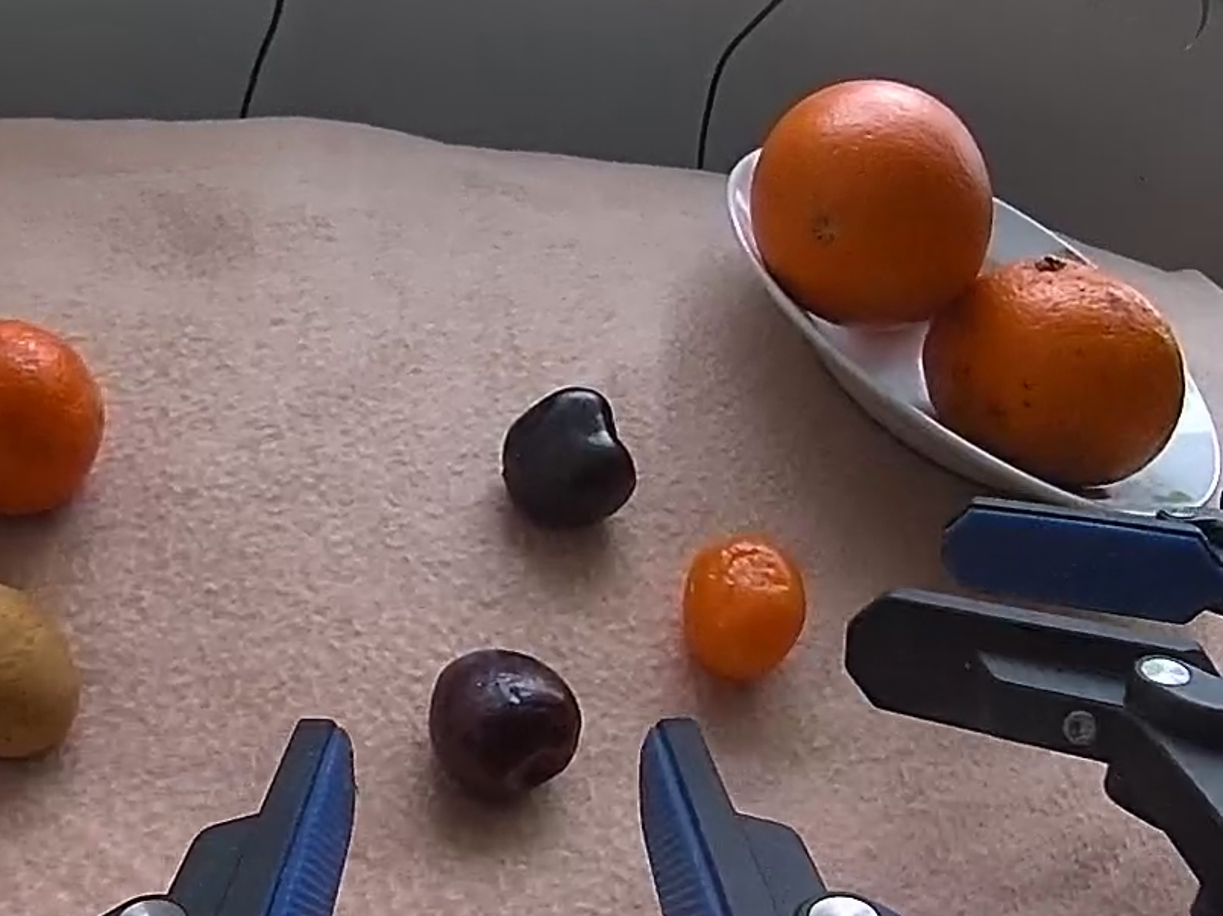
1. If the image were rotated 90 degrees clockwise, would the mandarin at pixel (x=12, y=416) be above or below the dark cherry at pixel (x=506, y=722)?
above
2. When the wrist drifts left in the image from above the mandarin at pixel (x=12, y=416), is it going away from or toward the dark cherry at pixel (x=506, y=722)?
away from
